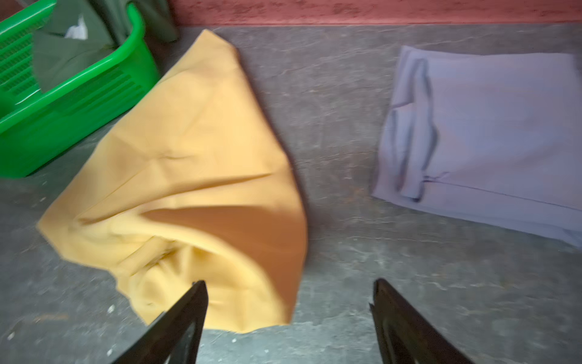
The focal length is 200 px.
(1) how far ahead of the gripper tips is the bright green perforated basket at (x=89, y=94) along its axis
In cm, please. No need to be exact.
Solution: 27
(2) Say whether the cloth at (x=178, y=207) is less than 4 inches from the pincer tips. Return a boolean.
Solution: False
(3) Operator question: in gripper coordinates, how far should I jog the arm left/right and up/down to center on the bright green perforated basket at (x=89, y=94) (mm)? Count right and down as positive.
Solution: (-308, -56)
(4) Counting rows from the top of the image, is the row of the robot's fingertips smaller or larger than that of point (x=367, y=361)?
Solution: Smaller
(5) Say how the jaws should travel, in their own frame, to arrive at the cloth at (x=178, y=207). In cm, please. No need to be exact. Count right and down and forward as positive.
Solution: (-13, 4, 13)
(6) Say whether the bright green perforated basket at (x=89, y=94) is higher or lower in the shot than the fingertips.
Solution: Higher
